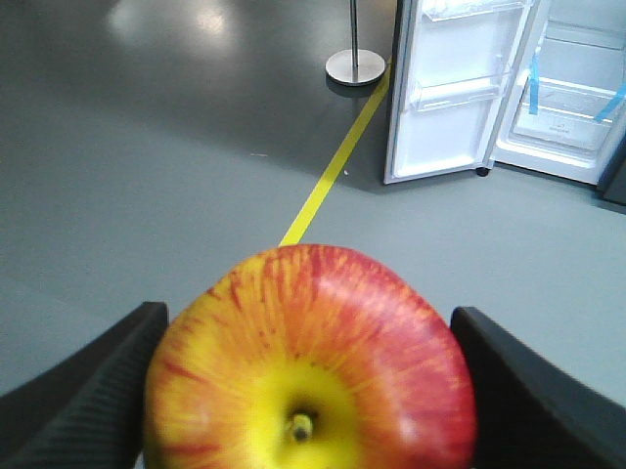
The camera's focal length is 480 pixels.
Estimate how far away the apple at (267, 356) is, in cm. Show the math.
Physical size ≈ 6.2 cm
Edge pixels: (154, 356), (463, 356)
Size in the image = 463 − 154 = 309 px
Distance from the camera = focal length × physical size ÷ size in the image = 480 × 6.2 ÷ 309 = 9.6 cm
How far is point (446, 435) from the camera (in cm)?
9.0
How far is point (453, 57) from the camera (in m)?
1.33
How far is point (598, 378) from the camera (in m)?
1.25
